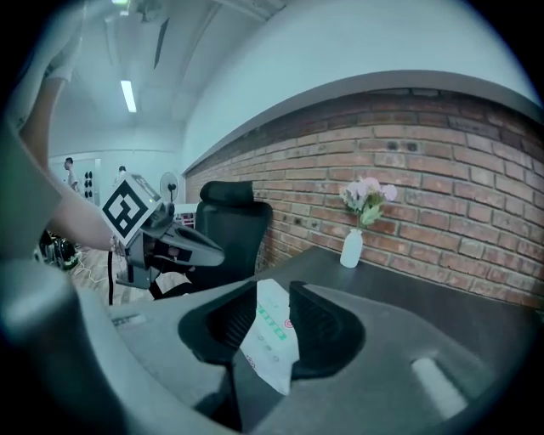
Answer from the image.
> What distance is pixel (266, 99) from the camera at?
0.55 m.
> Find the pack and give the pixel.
(270, 334)
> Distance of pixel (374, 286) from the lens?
0.29 m.
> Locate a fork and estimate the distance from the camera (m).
Not found.
